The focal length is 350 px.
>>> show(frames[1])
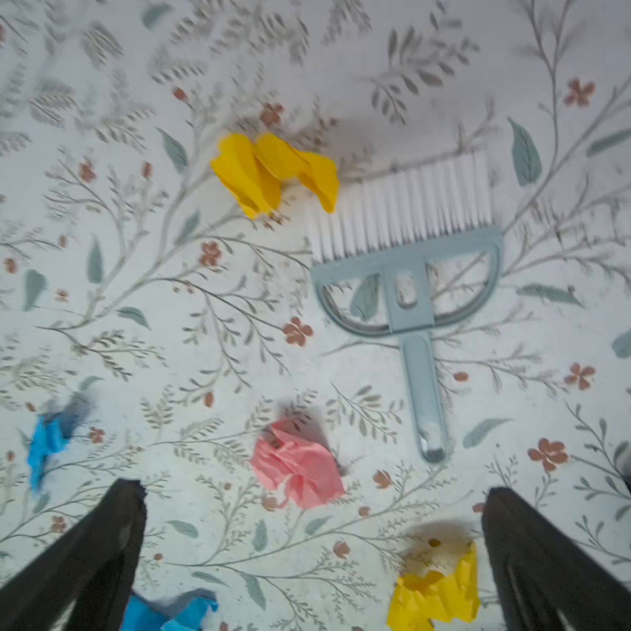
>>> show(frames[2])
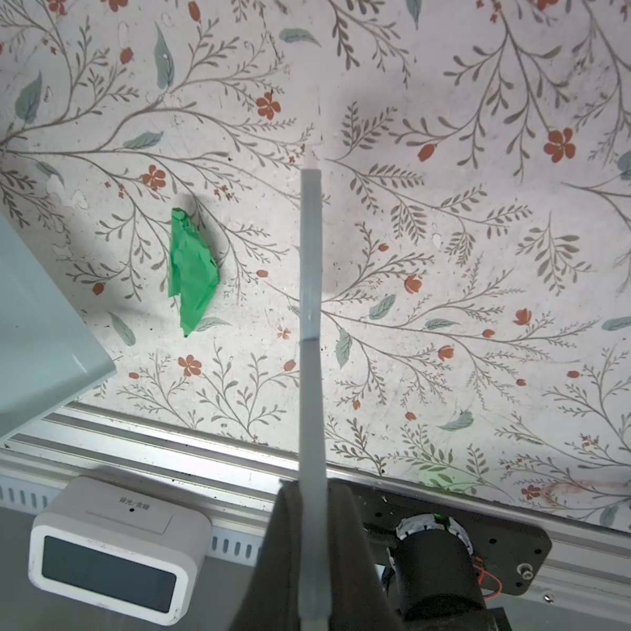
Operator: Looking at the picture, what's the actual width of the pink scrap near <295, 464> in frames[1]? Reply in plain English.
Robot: Probably around 6.0 centimetres.
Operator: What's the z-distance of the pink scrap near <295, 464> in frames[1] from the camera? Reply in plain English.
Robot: The pink scrap near <295, 464> in frames[1] sits about 22.6 centimetres away.
